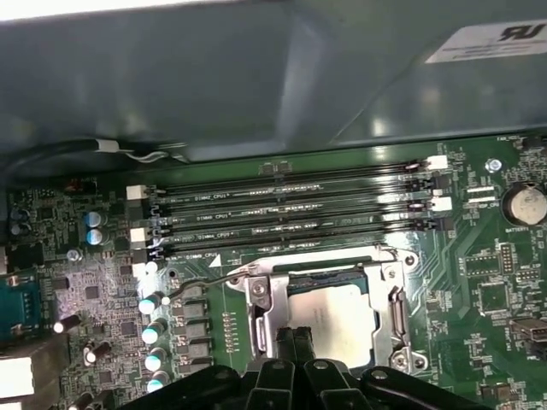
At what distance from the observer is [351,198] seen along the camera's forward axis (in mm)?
181

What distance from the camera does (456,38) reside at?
0.070m

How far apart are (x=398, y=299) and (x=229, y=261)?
9.1cm

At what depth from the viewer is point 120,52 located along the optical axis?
69 mm

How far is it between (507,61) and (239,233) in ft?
0.434

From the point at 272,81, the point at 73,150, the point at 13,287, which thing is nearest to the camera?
the point at 272,81

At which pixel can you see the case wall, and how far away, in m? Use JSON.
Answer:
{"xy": [257, 85], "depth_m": 0.092}

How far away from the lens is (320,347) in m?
0.174

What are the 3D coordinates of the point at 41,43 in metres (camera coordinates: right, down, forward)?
(-0.044, -0.031, 0.063)

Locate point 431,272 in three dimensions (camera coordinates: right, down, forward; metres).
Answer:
(0.087, 0.035, 0.184)

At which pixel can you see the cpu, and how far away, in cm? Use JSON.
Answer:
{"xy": [338, 312], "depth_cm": 17.4}

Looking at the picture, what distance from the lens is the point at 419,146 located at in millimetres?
183

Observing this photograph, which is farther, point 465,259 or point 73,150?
point 465,259

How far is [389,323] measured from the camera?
176 millimetres

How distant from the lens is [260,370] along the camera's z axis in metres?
0.106

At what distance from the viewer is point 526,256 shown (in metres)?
0.186

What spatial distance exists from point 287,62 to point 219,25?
0.022 meters

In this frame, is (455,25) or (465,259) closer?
(455,25)

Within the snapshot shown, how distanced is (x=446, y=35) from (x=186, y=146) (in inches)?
4.69
